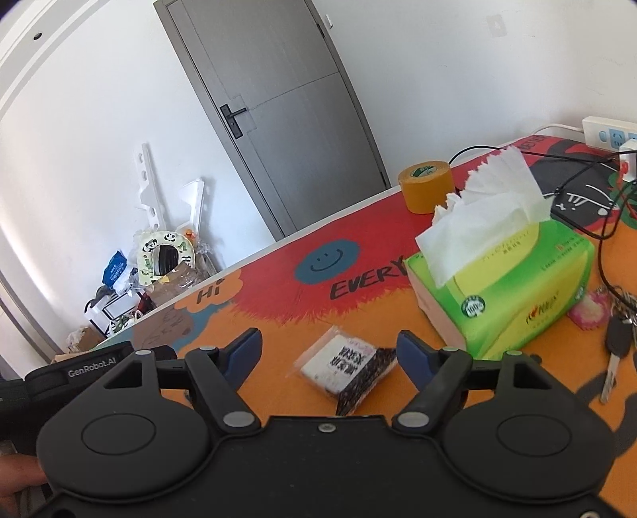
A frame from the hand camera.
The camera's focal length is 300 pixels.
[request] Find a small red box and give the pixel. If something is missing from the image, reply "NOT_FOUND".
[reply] NOT_FOUND
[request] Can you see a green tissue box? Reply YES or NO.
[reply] YES
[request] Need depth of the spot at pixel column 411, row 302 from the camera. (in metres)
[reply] 0.28
